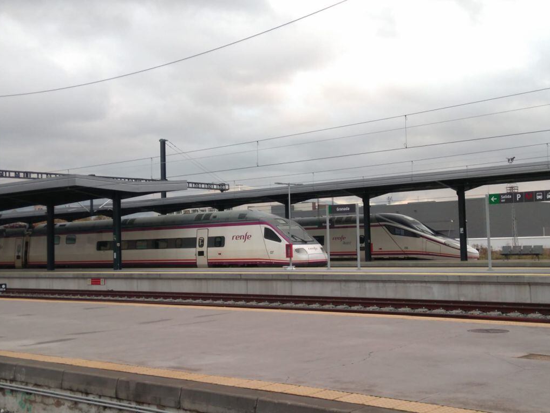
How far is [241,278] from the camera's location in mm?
20335

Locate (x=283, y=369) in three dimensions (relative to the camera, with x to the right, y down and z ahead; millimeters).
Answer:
(99, 1923, 7036)

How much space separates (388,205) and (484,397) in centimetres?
6454

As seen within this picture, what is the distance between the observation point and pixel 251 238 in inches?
1029

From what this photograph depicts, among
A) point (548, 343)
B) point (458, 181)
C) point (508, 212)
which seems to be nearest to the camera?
point (548, 343)

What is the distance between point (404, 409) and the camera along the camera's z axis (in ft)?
16.8

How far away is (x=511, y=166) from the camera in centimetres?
2450

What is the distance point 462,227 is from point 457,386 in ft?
76.6

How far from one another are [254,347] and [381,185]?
68.4 ft

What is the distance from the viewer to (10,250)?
38.4 m

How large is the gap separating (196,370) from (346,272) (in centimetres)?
1242

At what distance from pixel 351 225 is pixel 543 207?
95.5 feet

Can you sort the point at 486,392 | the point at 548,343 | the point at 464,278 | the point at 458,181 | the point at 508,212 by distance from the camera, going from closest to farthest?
1. the point at 486,392
2. the point at 548,343
3. the point at 464,278
4. the point at 458,181
5. the point at 508,212

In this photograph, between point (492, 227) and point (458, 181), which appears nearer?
point (458, 181)

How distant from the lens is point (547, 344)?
838 centimetres

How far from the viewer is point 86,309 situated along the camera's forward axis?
14868mm

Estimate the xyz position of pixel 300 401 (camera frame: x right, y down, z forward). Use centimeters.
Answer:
(23, 179, 546)

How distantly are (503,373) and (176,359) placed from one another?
4038mm

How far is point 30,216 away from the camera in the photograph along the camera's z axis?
42295mm

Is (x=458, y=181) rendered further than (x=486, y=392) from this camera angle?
Yes

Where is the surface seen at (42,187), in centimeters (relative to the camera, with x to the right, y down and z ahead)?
(-1016, -84, 2592)

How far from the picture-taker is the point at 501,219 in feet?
189
